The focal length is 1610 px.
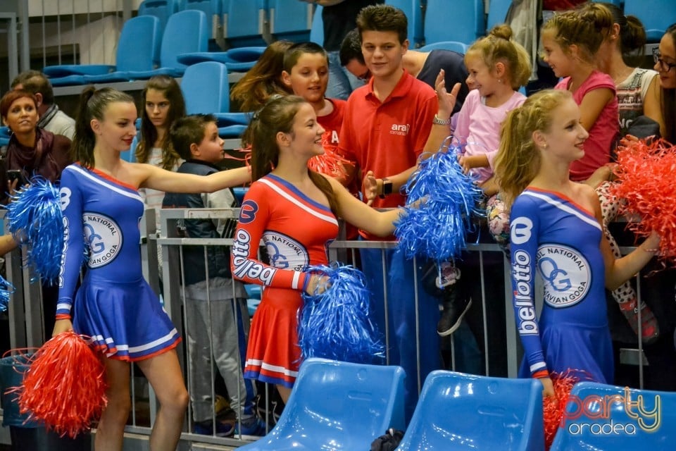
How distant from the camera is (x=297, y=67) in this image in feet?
21.8

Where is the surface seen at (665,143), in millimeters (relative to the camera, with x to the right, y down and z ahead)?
(1147, -287, 5624)

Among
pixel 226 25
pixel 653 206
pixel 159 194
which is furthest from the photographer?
pixel 226 25

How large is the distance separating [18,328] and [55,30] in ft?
26.2

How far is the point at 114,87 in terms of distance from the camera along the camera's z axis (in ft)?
40.7

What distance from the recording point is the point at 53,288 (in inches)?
295

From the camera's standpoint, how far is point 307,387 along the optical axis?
5.29 m

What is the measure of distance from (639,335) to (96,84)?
8.39 m

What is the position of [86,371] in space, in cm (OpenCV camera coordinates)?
(-89, 52, 571)

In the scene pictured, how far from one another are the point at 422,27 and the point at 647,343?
6050 millimetres

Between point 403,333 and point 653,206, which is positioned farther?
point 403,333

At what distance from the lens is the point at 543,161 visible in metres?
4.97

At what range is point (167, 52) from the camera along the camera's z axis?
42.2 ft

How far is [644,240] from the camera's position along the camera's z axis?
5145 millimetres

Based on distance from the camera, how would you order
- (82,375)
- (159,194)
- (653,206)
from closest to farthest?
(653,206), (82,375), (159,194)

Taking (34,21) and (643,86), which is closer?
(643,86)

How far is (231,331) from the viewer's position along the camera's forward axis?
21.9 ft

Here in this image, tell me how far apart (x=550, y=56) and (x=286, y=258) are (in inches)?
45.4

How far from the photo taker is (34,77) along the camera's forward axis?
9.71 metres

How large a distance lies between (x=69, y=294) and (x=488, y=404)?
71.8 inches

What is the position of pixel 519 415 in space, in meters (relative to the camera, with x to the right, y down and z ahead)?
(0.51, 0.54, 4.55)

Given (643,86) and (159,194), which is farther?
(159,194)

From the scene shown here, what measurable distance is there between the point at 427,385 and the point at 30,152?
4.07 m
